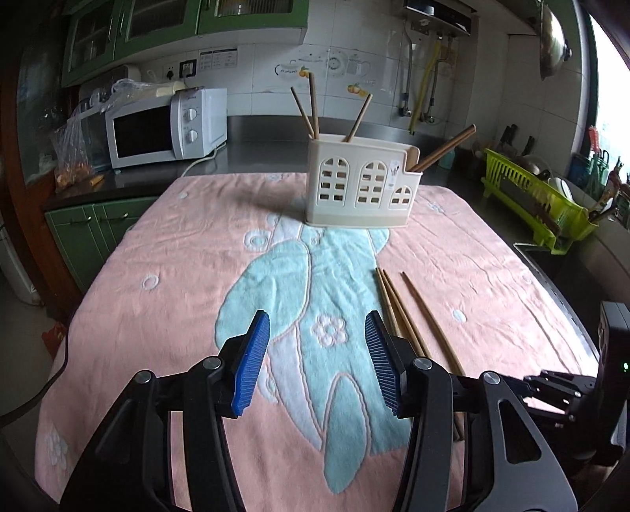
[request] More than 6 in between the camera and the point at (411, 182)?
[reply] yes
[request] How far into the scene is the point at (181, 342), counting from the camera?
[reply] 21 cm
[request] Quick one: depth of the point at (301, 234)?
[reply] 38 cm
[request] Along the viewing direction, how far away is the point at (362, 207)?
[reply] 39 cm
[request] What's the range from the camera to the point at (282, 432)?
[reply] 16 cm
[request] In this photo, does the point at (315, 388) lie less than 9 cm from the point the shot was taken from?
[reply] no
